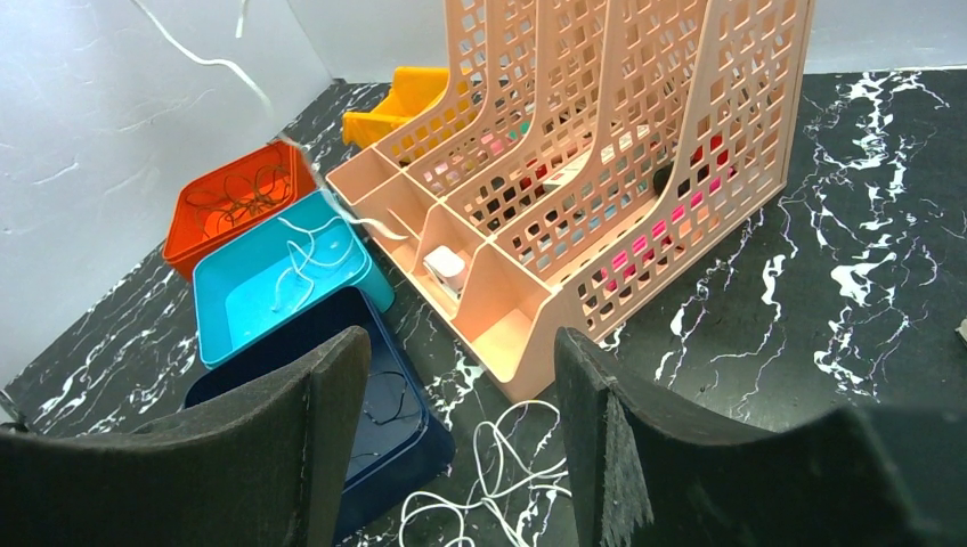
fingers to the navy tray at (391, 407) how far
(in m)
about 0.299 m

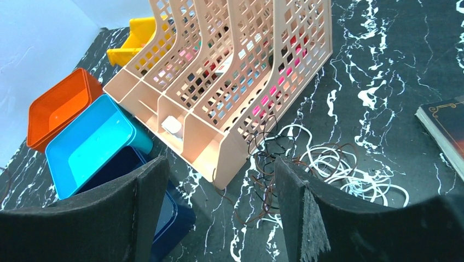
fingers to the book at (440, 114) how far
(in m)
about 0.318 m

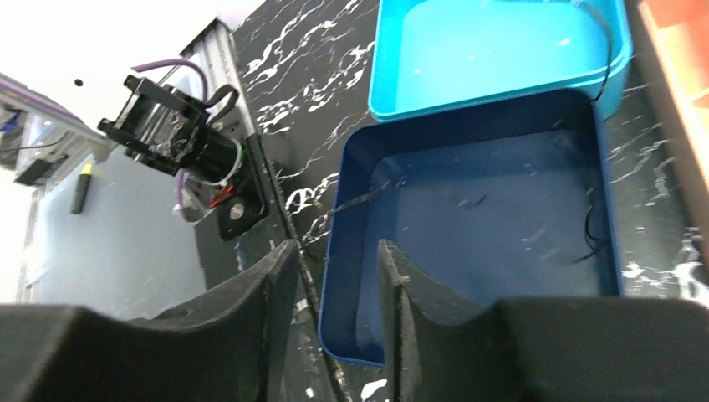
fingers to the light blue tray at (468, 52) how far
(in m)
about 0.281 m

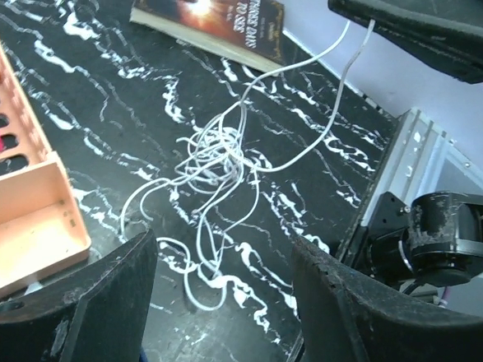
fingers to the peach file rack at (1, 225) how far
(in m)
about 0.257 m

